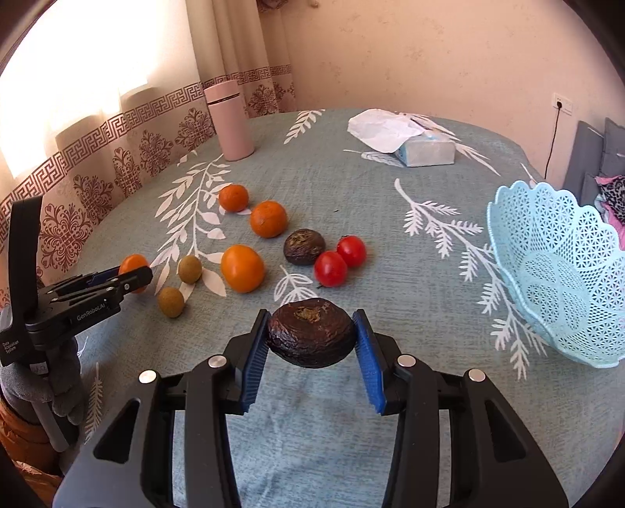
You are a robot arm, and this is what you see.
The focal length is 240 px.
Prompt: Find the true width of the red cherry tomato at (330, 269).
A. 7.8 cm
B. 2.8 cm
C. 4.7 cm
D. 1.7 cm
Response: B

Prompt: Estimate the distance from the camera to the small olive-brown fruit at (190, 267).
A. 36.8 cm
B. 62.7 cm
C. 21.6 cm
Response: C

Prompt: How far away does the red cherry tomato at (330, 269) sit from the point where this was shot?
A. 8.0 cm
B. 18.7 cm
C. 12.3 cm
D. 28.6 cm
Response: B

